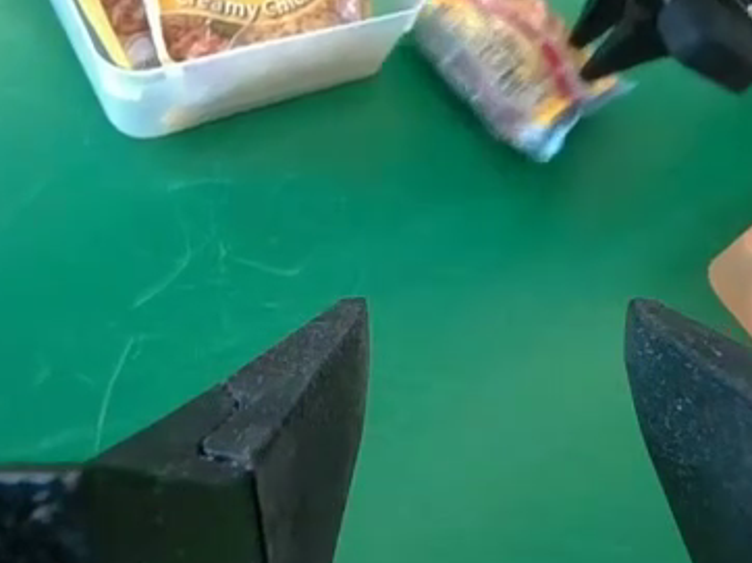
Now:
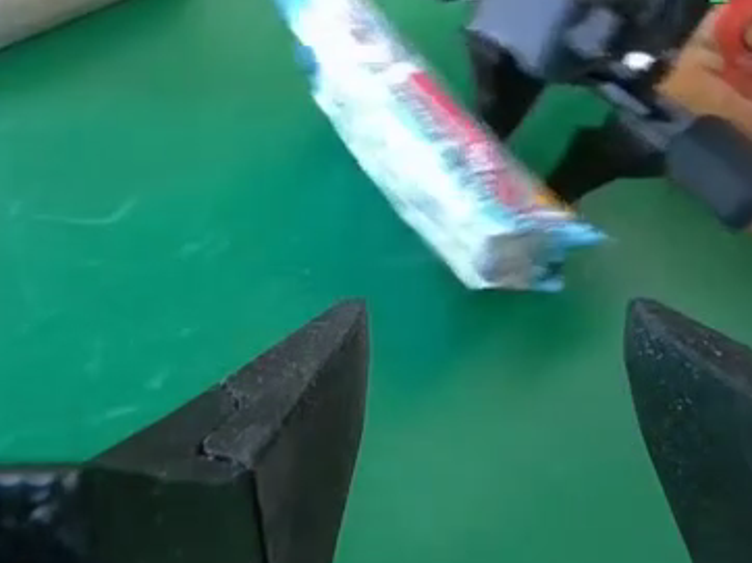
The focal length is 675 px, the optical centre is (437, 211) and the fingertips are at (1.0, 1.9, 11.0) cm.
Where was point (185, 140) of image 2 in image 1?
[352, 213]
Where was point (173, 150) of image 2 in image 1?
[342, 221]
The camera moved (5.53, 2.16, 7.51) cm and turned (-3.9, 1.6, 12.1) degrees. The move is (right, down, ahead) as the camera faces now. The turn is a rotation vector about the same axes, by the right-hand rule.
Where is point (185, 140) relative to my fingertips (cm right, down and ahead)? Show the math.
Same point in image 1: (352, 213)
Lens distortion: small
Corrected for the turn = (352, 213) rotated by (3.9, -1.6, -12.1) degrees = (330, 187)
Shift in x = 330 - 185 = 145 px
Pixels from centre = 330 - 437 = -107 px
Depth = (focal length * move right - pixels from centre * move ahead) / shift = (675 * 5.53 - (-107) * 7.51) / 145 = (3732.75 - (-803.57)) / 145 = 4536.32 / 145 = 31.3 cm
Right of the camera = (x - centre x) * depth / focal length = (185 - 437) * 31.3 / 675 = -11.7 cm
Down from the camera = (y - centre y) * depth / focal length = (140 - 211) * 31.3 / 675 = -3.3 cm
From the fingertips = (right, down, depth) - fingertips = (-11.7, -3.3, 31.3) - (1.0, 1.9, 11.0) = (-12.7, -5.2, 20.3) cm
Between the fingers? no
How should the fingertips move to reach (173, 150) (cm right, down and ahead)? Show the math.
Same point in image 1: (342, 221)
Lens distortion: small
Corrected for the turn = (342, 221) rotated by (3.9, -1.6, -12.1) degrees = (322, 197)
Shift in x = 322 - 173 = 149 px
Pixels from centre = 322 - 437 = -115 px
Depth = (focal length * move right - pixels from centre * move ahead) / shift = (675 * 5.53 - (-115) * 7.51) / 149 = (3732.75 - (-863.65)) / 149 = 4596.4 / 149 = 30.8 cm
Right of the camera = (x - centre x) * depth / focal length = (173 - 437) * 30.8 / 675 = -12.0 cm
Down from the camera = (y - centre y) * depth / focal length = (150 - 211) * 30.8 / 675 = -2.8 cm
From the fingertips = (right, down, depth) - fingertips = (-12.0, -2.8, 30.8) - (1.0, 1.9, 11.0) = (-13.0, -4.7, 19.8) cm
Between the fingers? no
